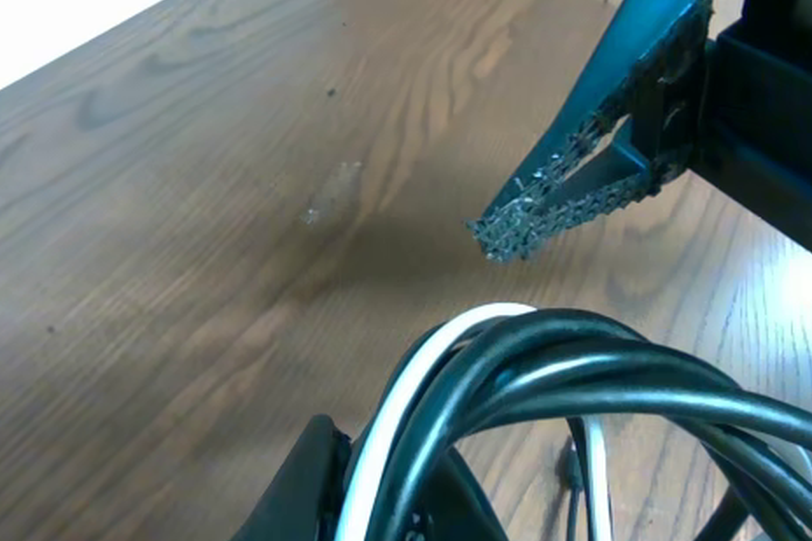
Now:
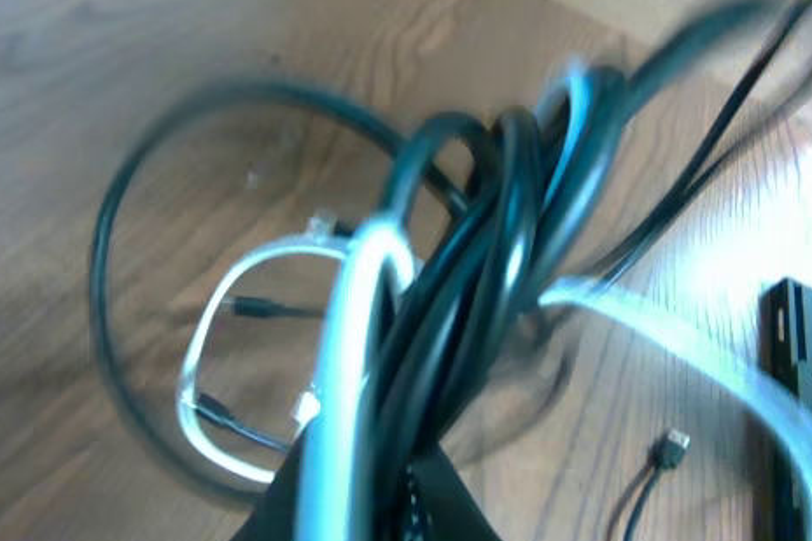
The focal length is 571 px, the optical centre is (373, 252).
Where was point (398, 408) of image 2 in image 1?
moved
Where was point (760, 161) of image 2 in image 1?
out of view
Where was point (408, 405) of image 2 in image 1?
moved
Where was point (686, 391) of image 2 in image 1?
hidden
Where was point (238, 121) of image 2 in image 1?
[298, 157]
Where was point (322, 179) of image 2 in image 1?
[381, 210]
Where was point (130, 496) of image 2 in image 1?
[203, 535]
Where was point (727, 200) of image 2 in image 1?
out of view
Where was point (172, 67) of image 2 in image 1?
[233, 109]
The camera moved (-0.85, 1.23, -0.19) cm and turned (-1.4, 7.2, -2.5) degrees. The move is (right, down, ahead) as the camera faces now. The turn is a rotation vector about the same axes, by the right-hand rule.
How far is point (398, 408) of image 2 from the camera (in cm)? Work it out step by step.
Same point in image 1: it moved, so can't triangulate
Depth ≈ 8.3 cm
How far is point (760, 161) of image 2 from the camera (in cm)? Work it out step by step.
Same point in image 1: out of view, so can't triangulate
Depth ≈ 65.0 cm
